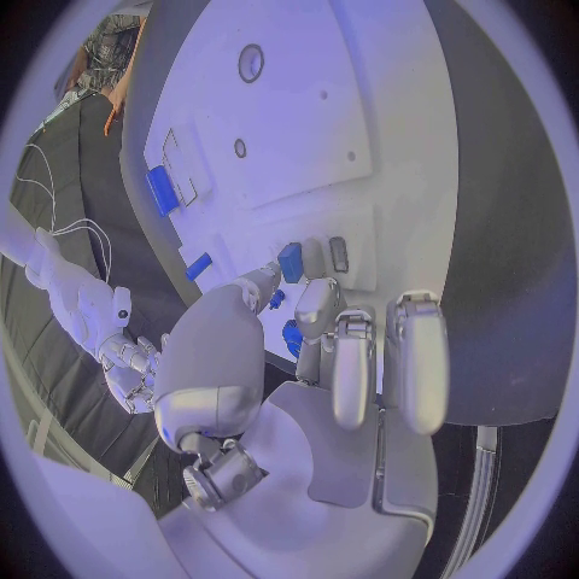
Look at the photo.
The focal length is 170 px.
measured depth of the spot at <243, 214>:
15.1 centimetres.
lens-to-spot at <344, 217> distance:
9.7 centimetres.
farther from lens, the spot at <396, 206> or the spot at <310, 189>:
The spot at <310, 189>.
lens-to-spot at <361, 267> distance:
11.1 centimetres.
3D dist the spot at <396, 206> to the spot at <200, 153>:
17.9 centimetres.
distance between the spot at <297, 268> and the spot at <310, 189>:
4.8 centimetres.
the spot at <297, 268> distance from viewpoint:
12.7 centimetres.
